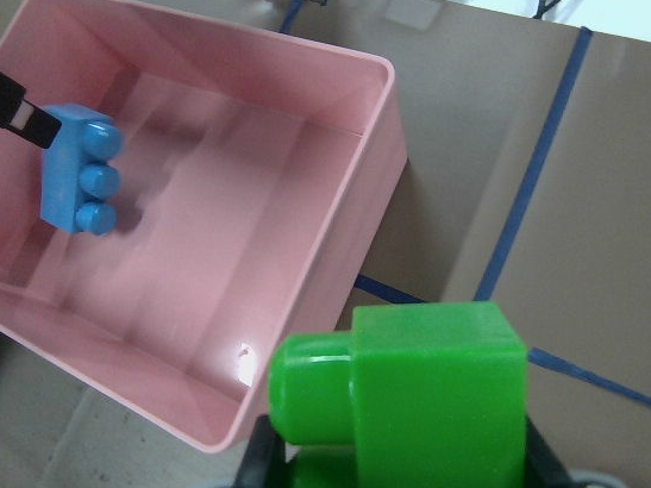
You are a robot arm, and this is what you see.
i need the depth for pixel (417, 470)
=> 12.3 centimetres
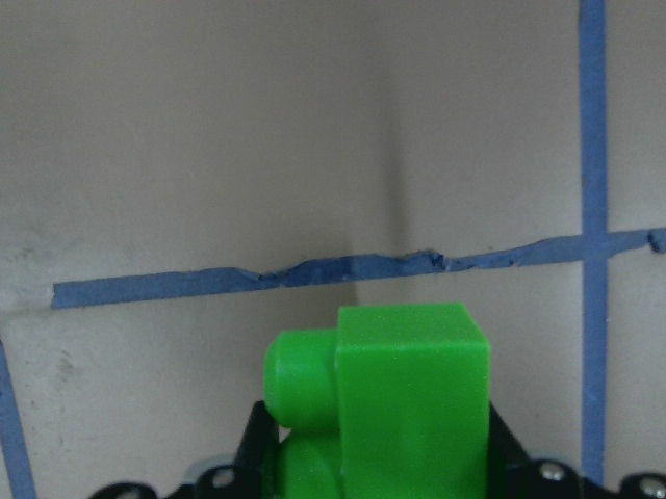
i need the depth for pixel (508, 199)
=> 18.7 centimetres
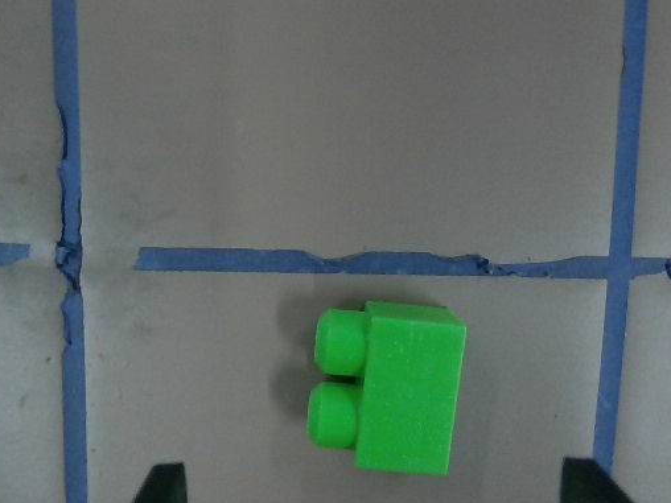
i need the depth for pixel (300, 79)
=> 26.0 centimetres
